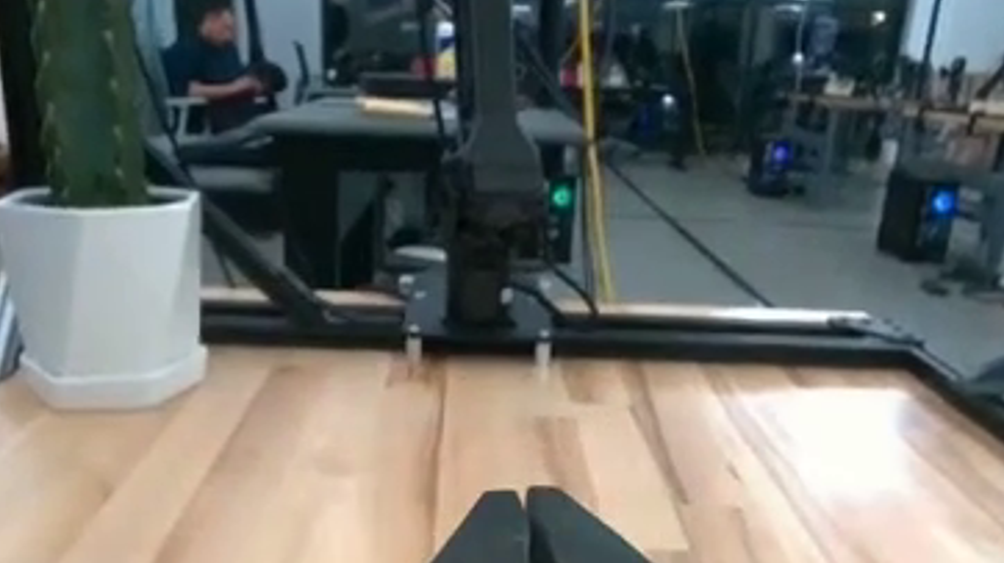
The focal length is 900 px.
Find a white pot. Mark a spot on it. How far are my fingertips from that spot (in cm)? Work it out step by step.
Where the fingertips would meet: pixel (523, 527), depth ≈ 10.9 cm
White pot: pixel (101, 262), depth ≈ 58.3 cm
Ahead = object depth − fingertip depth = 58.3 − 10.9 = 47.4 cm
Right of the fingertips ≈ -22.9 cm
Down from the fingertips ≈ -9.2 cm
Total distance = √(ahead² + right² + down²) = √(47.4² + (-22.9)² + (-9.2)²) = 53.4 cm
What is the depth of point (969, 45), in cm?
538.9
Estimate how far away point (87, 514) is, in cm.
48.9
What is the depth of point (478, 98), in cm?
70.0
